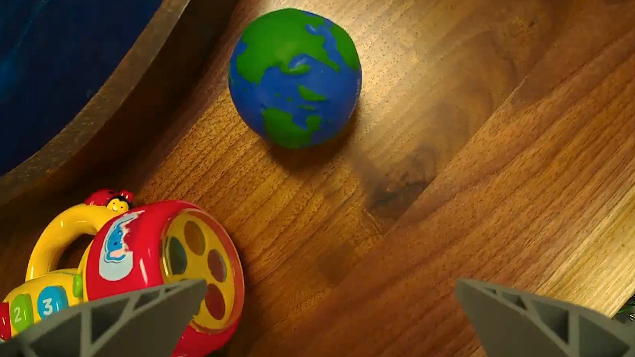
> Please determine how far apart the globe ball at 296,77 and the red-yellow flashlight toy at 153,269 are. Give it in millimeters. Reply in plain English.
The real-world distance between the globe ball at 296,77 and the red-yellow flashlight toy at 153,269 is approximately 96 millimeters.
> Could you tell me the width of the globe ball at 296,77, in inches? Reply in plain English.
The span of the globe ball at 296,77 from edge to edge is 2.4 inches.
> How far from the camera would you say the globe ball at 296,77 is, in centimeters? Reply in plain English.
The estimated depth of the globe ball at 296,77 from the camera is 15.5 centimeters.
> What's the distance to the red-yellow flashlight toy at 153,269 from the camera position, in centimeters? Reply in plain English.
The distance from the camera to the red-yellow flashlight toy at 153,269 is 14.7 centimeters.
